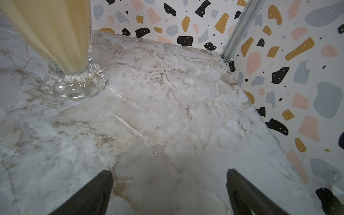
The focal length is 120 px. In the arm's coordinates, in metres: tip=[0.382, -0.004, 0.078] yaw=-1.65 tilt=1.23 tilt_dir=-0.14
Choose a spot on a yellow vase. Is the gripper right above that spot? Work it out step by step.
Yellow vase: at (56, 27)
Spot straight below the gripper: (159, 193)
Gap right in the image ≈ -0.133 m
Gap up in the image ≈ 0.116 m
Image right, in the arm's axes = (cos(yaw), sin(yaw)) = (cos(-1.65), sin(-1.65)) = (-0.079, -0.997)
Image up, in the arm's axes = (-sin(yaw), cos(yaw)) = (0.997, -0.079)
Move = gap right × image right + gap up × image up = -0.133 × (-0.079, -0.997) + 0.116 × (0.997, -0.079) = (0.126, 0.123) m
Target = tip + move = (0.382, -0.004) + (0.126, 0.123) = (0.508, 0.119) m
Distance to move = √(0.126² + 0.123²) = 0.176 m
Lined up (within 0.02 m)? 0.176 ≥ 0.02, so no
